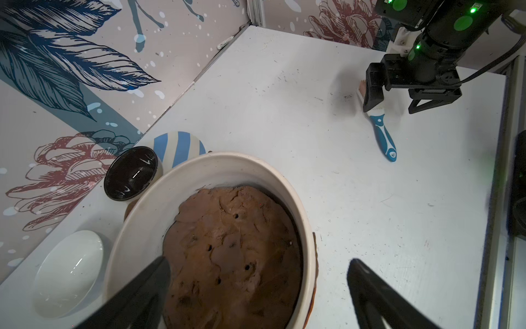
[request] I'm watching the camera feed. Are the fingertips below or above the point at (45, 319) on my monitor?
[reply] The fingertips appear above the point at (45, 319) in the image.
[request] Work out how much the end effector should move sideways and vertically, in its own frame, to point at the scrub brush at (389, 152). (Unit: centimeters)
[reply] The alignment correction needed for the scrub brush at (389, 152) in the gripper's own frame is 25 cm to the right and 6 cm down.
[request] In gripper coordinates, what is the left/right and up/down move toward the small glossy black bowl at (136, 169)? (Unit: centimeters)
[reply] The gripper should go 27 cm to the left and 11 cm down.
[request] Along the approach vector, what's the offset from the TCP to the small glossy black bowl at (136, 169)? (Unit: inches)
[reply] Around 11 in to go.
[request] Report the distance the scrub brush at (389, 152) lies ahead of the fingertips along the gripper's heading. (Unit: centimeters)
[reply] Around 26 cm to go.
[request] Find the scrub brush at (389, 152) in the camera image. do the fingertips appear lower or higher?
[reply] The fingertips are lower in the camera image.
